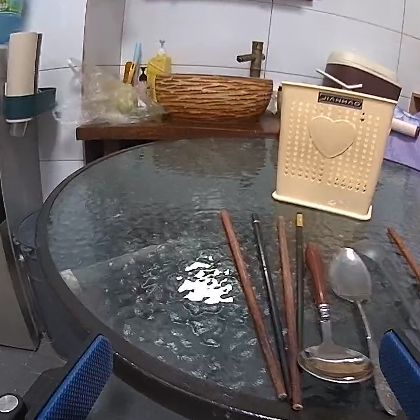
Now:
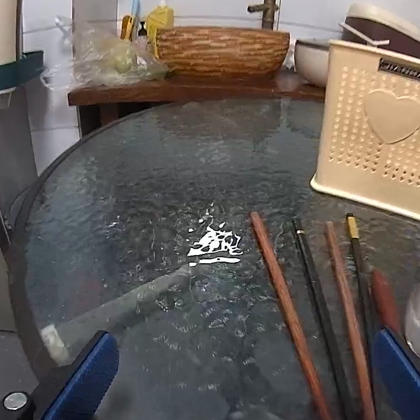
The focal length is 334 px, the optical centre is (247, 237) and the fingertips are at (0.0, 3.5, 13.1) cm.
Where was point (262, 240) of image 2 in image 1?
[229, 233]
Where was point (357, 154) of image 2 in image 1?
[306, 168]
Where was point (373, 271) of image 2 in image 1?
[308, 245]
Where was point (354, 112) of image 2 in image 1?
[301, 135]
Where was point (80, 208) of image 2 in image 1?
[82, 228]
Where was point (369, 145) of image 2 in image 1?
[314, 160]
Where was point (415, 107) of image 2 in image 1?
[348, 127]
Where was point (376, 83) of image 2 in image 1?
[317, 111]
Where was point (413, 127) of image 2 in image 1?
[347, 143]
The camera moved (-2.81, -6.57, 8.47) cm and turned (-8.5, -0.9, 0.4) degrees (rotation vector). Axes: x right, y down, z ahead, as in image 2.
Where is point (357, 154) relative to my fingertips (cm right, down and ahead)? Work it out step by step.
Match in image 1: (306, 168)
Lens distortion: too large to triangulate
Depth ≈ 30.7 cm
Right of the camera ≈ 10.9 cm
Down from the camera ≈ -8.1 cm
Offset = (right, down, depth) - fingertips = (10.9, -8.1, 30.7) - (0.0, 3.5, 13.1) = (10.9, -11.6, 17.6) cm
Between the fingers? no
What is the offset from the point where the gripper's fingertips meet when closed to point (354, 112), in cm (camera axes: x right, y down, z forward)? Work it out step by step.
Match in image 1: (301, 135)
Lens distortion: too large to triangulate
Depth ≈ 28.4 cm
Right of the camera ≈ 10.0 cm
Down from the camera ≈ -11.6 cm
Offset = (right, down, depth) - fingertips = (10.0, -11.6, 28.4) - (0.0, 3.5, 13.1) = (10.0, -15.1, 15.3) cm
Between the fingers? no
